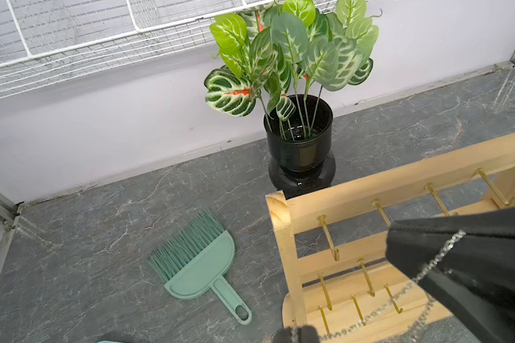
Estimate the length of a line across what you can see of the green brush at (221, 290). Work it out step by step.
Real span ≈ 18.5 cm
Edge pixels: (175, 234), (248, 322)
Span in pixels = sqrt((248 - 175)^2 + (322 - 234)^2) = 114 px
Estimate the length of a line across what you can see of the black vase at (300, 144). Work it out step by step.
Real span ≈ 8.1 cm
Edge pixels: (269, 148), (330, 142)
Span in pixels = sqrt((330 - 269)^2 + (148 - 142)^2) = 61 px
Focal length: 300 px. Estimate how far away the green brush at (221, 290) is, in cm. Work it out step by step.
Distance from the camera = focal length * real span / span in pixels = 300 * 18.5 / 114 = 48.7 cm
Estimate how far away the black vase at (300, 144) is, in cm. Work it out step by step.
Distance from the camera = focal length * real span / span in pixels = 300 * 8.1 / 61 = 39.8 cm
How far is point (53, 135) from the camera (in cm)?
55.7
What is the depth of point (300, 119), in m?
0.423
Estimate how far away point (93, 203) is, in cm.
58.5
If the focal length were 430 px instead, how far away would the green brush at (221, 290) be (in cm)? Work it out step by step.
Distance from the camera = focal length * real span / span in pixels = 430 * 18.5 / 114 = 69.8 cm
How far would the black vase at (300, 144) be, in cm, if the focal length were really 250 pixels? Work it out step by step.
Distance from the camera = focal length * real span / span in pixels = 250 * 8.1 / 61 = 33.2 cm
